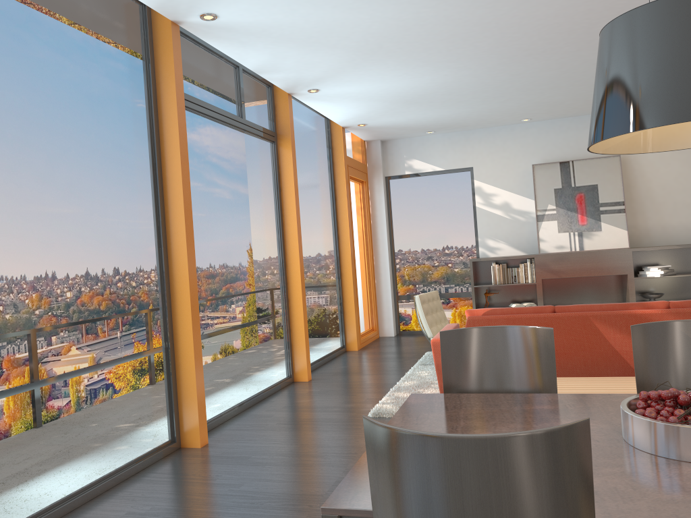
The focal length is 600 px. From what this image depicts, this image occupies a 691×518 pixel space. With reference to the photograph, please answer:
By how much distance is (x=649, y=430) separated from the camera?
5.49ft

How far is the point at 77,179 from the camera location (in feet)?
11.9

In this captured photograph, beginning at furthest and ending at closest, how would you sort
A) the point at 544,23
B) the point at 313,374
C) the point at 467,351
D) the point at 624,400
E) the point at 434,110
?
the point at 434,110
the point at 313,374
the point at 544,23
the point at 467,351
the point at 624,400

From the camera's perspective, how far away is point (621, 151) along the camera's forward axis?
2015mm

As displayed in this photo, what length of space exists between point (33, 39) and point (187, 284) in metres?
1.86

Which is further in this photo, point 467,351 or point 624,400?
point 467,351

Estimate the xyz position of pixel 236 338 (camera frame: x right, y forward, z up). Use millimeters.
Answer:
(-988, 5424, -766)

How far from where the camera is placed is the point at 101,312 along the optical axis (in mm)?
3761

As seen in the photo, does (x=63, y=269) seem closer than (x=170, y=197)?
Yes

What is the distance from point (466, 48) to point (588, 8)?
1111 mm

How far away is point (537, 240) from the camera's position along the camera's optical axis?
29.5 ft

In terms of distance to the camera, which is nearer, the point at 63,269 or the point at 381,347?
the point at 63,269

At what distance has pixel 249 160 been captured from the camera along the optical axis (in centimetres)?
593

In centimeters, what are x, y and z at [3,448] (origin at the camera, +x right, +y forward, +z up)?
(-172, 301, -98)

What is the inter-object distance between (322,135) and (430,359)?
3395 millimetres

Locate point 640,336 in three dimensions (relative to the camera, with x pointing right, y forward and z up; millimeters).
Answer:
(1192, 2416, -333)

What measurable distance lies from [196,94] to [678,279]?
695 centimetres

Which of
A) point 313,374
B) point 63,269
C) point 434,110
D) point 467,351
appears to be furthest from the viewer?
point 434,110

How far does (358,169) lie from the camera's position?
9.06 meters

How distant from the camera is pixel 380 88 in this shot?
6.57 m

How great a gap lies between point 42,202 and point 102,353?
1.01m

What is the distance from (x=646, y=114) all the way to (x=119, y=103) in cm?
347

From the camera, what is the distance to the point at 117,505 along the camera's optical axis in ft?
11.2
